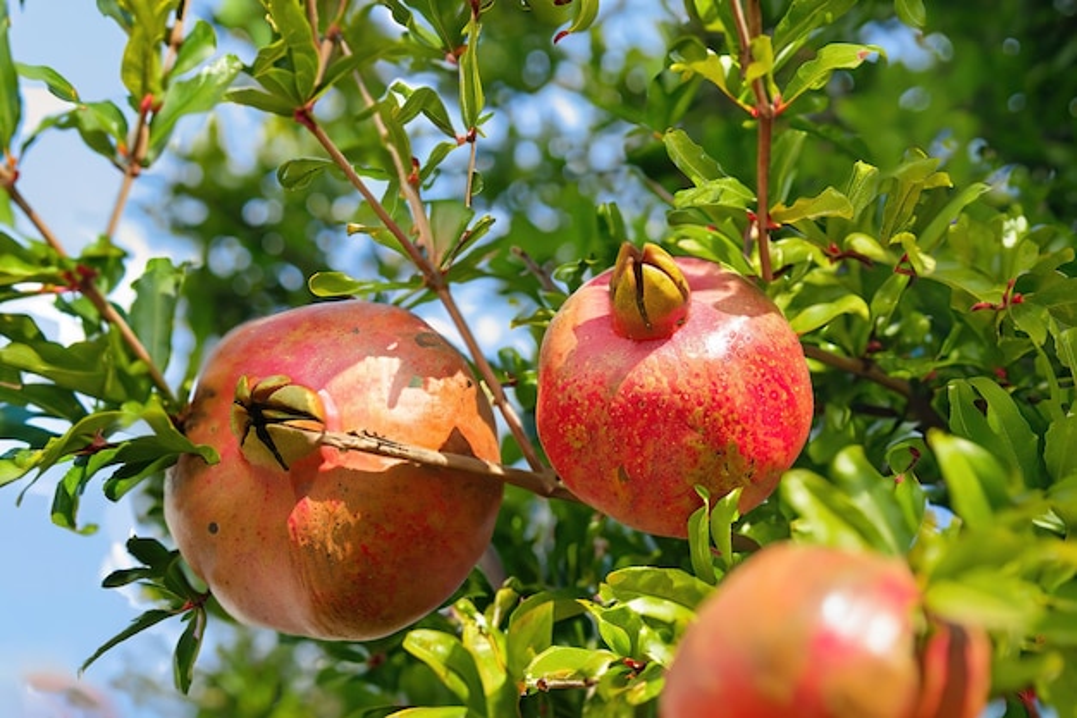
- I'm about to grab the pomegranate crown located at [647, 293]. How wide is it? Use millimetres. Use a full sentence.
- The pomegranate crown located at [647, 293] has a width of 21 mm.
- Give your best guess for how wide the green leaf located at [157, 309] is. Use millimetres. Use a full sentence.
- The estimated width of the green leaf located at [157, 309] is 14 mm.
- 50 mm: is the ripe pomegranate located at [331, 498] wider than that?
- yes
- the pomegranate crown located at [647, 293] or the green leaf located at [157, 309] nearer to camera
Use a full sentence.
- Of the pomegranate crown located at [647, 293] and the green leaf located at [157, 309], the shallower in depth is the pomegranate crown.
